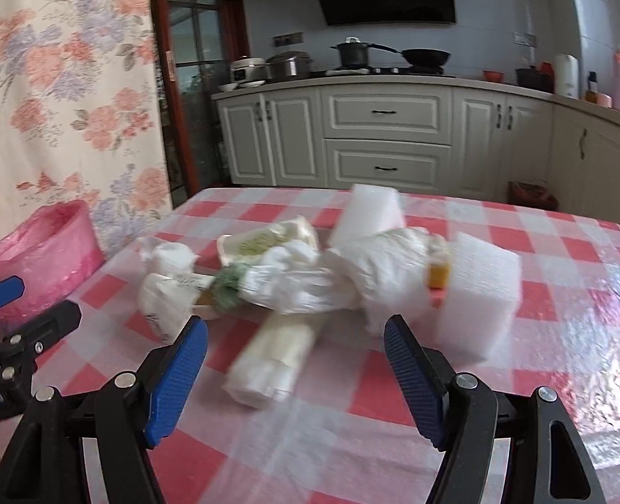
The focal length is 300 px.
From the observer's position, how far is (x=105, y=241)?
0.61 meters

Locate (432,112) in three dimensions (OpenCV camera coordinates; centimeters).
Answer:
(65.3, -72.3, 136.2)

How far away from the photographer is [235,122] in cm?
186.8

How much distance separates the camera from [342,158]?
67.55 inches

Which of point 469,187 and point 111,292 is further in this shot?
point 469,187

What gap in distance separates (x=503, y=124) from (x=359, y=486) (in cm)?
165.9

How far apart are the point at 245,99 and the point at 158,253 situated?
180.8cm

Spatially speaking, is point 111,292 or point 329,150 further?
point 329,150

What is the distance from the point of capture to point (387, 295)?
19.4 centimetres

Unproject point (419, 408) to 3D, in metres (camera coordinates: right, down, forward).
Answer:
(0.033, 0.047, 0.077)

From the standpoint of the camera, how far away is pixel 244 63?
180.9 centimetres

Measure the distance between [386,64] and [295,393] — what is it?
2060 mm

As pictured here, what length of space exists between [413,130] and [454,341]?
5.009 feet

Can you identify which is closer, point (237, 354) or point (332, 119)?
point (237, 354)

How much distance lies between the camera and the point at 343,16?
155.2 cm

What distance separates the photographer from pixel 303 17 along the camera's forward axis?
1742 mm

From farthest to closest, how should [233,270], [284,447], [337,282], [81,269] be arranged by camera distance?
1. [81,269]
2. [233,270]
3. [337,282]
4. [284,447]

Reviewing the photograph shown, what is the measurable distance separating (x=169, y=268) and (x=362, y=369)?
0.642ft

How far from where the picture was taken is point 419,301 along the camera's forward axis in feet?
0.66

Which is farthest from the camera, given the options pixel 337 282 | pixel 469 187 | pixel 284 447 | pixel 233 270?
pixel 469 187

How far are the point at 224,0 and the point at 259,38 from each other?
47.1 cm

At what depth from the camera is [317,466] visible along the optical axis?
5.62 inches

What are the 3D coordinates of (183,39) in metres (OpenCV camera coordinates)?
(-0.892, -1.538, 1.620)
